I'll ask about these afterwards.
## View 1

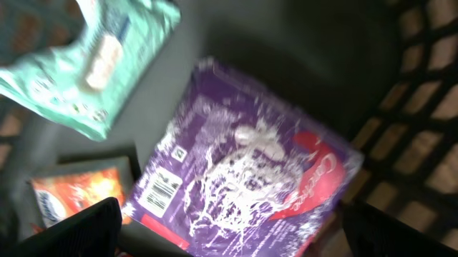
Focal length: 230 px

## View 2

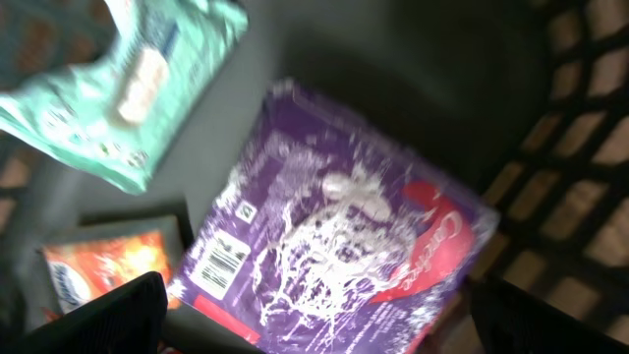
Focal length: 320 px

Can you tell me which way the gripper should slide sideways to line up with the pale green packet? Left.
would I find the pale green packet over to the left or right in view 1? Left.
